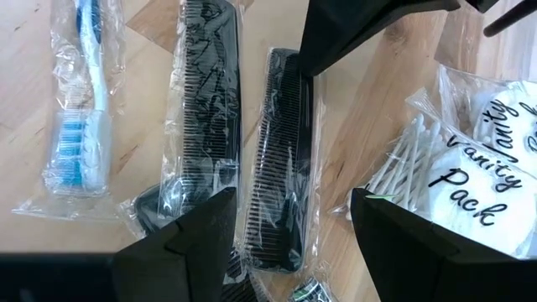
Q1. On which side, left or right, of the fingers is the blue-and-white toothbrush near x=85, y=142?
A1. left

Q2. My hand camera: how far up or down to the blue-and-white toothbrush near x=85, y=142 from my aim?
A2. up 0.7 inches

Q3. Along the approach axis only, how far from the fingertips to the blue-and-white toothbrush near x=85, y=142?
A3. about 0.7 inches

